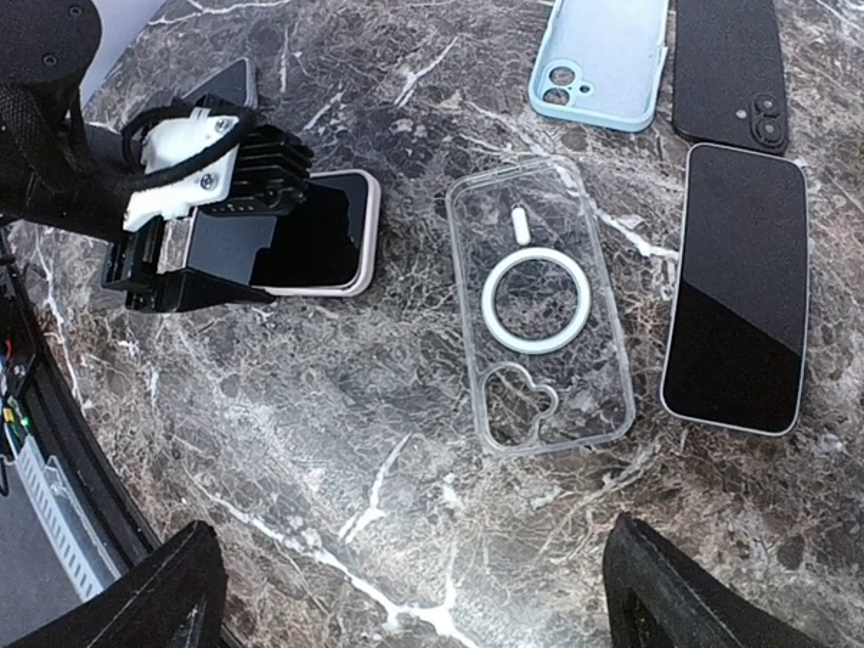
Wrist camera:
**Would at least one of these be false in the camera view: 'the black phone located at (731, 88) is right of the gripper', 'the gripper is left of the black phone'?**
No.

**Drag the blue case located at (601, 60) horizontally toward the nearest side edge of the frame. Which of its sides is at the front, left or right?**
Right.

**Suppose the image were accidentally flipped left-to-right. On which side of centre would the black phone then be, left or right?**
Left.

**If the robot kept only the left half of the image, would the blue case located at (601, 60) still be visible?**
No.

